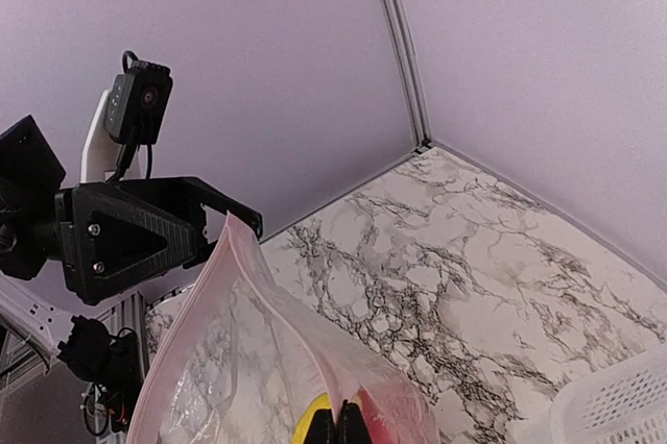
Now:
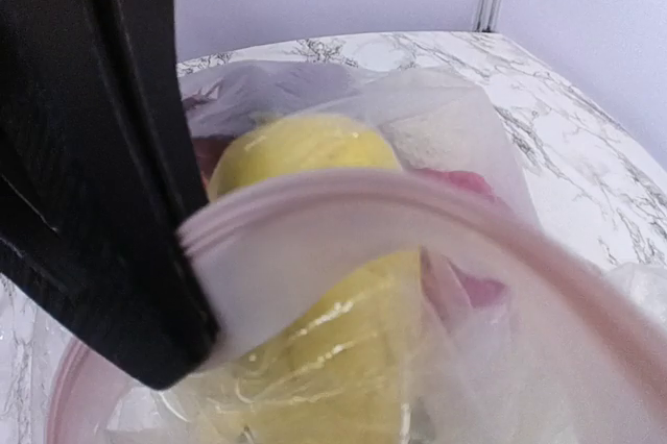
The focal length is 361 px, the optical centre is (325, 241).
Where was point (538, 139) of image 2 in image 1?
[467, 266]
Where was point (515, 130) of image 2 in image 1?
[450, 267]
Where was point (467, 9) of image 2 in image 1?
[403, 133]
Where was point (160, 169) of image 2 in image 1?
moved
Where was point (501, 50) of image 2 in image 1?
[437, 171]
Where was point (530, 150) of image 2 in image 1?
[462, 281]
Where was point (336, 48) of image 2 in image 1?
[317, 231]
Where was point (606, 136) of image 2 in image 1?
[525, 226]
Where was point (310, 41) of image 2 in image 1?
[297, 228]
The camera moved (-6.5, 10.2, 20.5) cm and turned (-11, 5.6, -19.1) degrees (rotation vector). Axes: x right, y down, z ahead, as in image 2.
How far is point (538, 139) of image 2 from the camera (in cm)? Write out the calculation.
Same point in image 1: (467, 266)
Lens distortion: too large to triangulate
Estimated depth ~ 31.2 cm
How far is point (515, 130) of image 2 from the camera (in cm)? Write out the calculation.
Same point in image 1: (450, 267)
Lens distortion: too large to triangulate
Estimated depth ~ 31.8 cm
